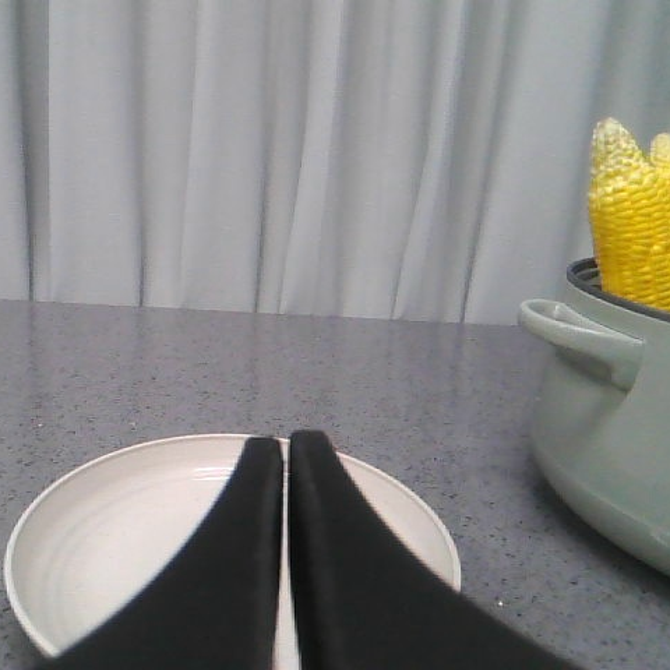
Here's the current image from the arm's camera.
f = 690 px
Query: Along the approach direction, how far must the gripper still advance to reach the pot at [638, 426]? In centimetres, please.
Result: 18.0 cm.
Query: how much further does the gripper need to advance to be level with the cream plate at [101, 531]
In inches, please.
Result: 6.7 in.
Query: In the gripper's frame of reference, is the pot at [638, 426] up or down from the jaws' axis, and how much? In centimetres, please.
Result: Down by 10.1 cm.
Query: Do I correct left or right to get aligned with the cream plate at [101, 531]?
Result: Left.
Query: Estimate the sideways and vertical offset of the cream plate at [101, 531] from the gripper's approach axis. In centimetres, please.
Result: Left by 8.5 cm / down by 15.1 cm.
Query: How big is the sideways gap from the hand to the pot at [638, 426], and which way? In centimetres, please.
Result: Right by 16.9 cm.
